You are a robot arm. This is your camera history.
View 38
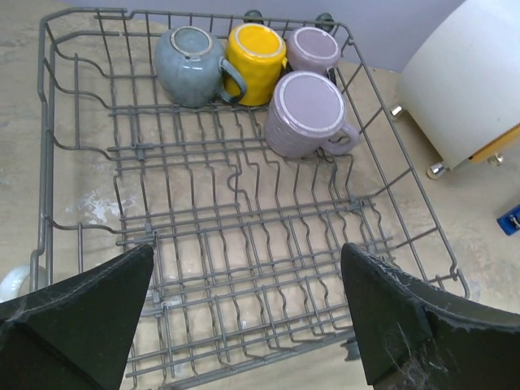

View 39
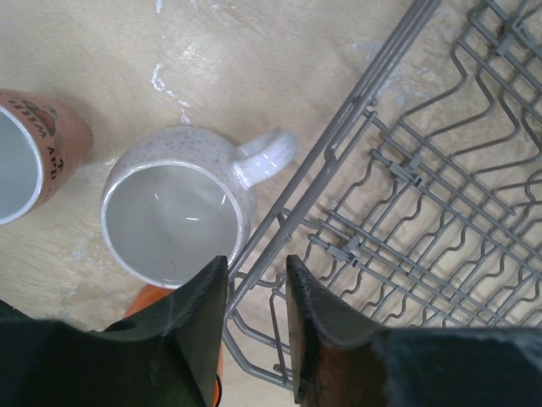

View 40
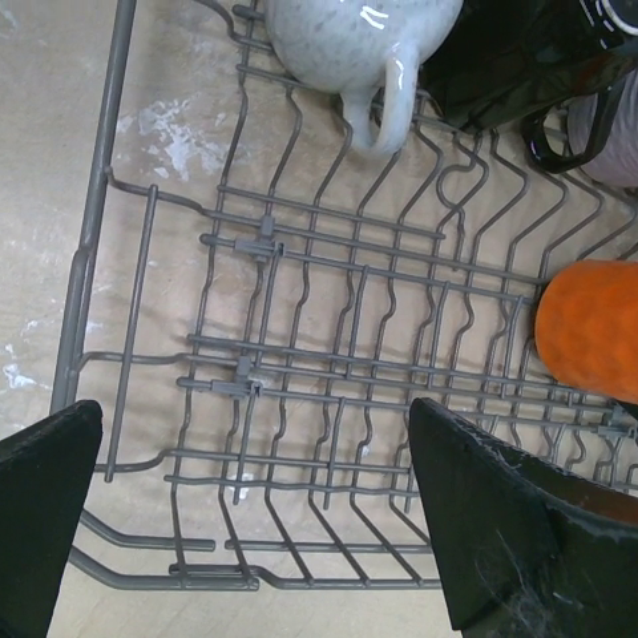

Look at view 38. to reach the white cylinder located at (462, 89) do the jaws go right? Yes.
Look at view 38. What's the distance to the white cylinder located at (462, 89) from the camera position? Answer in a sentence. The z-distance from the camera to the white cylinder located at (462, 89) is 412 mm.
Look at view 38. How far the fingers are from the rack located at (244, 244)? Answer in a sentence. The distance separating the rack located at (244, 244) from the fingertips is 266 mm.
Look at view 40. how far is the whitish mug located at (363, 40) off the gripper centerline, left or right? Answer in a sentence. The lateral shift required before the jaws line up with the whitish mug located at (363, 40) is 45 mm right.
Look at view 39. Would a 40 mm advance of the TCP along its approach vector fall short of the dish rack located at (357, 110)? Yes.
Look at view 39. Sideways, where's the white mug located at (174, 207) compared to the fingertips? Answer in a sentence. The sideways correction needed to align the end effector with the white mug located at (174, 207) is 72 mm left.
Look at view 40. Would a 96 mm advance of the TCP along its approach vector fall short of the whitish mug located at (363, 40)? Yes.
